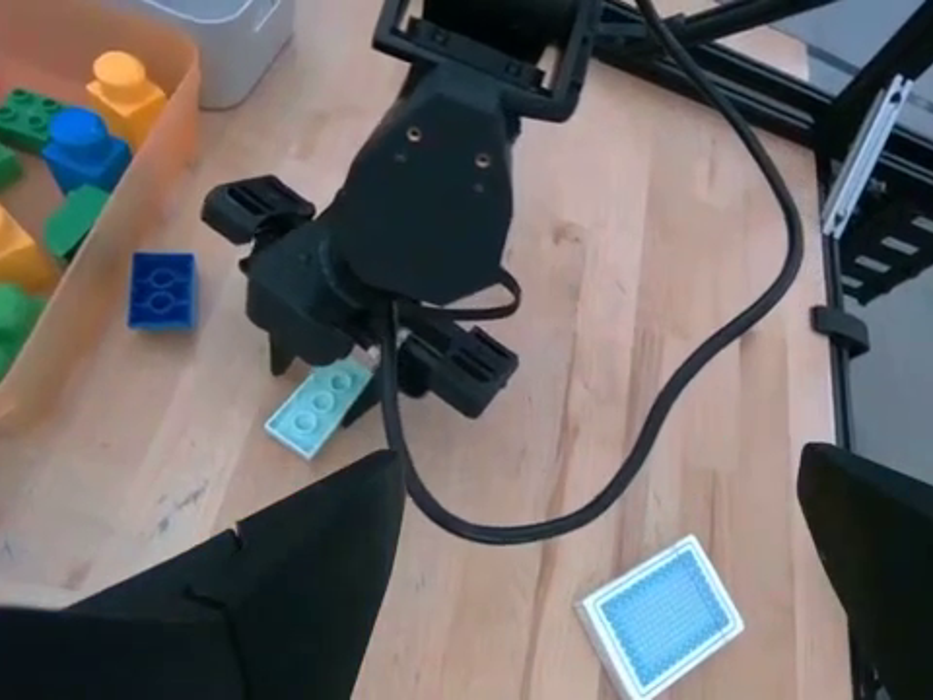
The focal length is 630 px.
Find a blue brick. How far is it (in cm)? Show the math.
Position in the image: (162, 292)
Opposite edges: (161, 328), (164, 252)
Apparent span = sqrt((164 - 161)^2 + (328 - 252)^2) = 76 px
Real span ≈ 4.6 cm
Depth = focal length * real span / apparent span = 630 * 4.6 / 76 = 38.1 cm
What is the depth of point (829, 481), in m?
0.097
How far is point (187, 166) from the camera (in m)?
0.420
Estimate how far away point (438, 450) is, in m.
0.396
